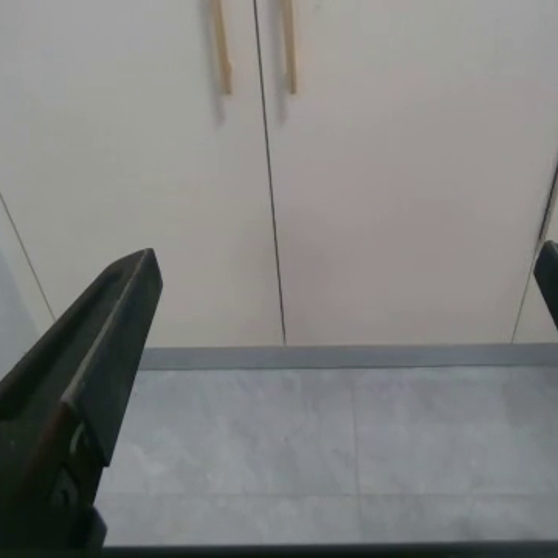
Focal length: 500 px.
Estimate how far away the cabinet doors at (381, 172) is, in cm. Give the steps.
Physical size ≈ 41.7 cm
Opposite edges: (272, 172), (552, 172)
Size in pixels = 552 - 272 = 280 px
Depth = focal length · physical size / size in pixels = 500 · 41.7 / 280 = 74.5 cm
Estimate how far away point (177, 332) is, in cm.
93.3
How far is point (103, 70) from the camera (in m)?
0.652
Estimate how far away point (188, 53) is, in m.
0.641
